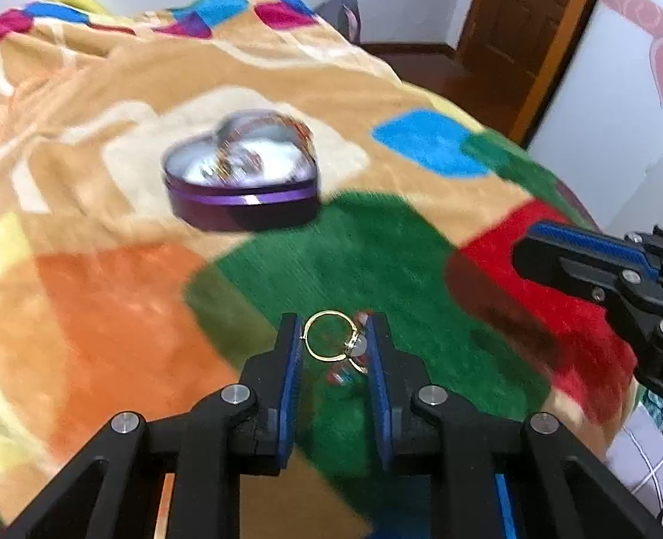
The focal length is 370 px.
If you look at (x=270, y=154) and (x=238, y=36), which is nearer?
(x=270, y=154)

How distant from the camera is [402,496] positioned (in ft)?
0.42

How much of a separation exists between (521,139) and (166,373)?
1.33m

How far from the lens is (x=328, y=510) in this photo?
0.12 m

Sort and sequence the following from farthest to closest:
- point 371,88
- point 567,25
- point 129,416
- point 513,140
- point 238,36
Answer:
point 513,140, point 567,25, point 238,36, point 371,88, point 129,416

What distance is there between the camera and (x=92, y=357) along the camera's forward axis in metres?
0.12

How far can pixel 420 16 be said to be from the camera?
1675mm

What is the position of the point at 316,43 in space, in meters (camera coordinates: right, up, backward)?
(-0.029, 0.422, -0.595)

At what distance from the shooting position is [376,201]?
0.23m

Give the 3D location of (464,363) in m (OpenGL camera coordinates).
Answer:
(0.067, -0.049, -0.174)

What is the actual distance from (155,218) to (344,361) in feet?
0.48

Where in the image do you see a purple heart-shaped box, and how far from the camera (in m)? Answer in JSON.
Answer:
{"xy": [242, 174], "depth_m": 0.220}

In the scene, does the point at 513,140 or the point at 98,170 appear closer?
the point at 98,170

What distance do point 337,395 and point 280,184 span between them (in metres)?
0.12

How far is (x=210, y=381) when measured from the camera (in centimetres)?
14.3

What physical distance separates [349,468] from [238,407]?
0.08 metres

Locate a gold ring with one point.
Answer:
(329, 336)

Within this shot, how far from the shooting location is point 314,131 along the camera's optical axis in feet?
0.94

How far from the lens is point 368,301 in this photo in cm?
19.3
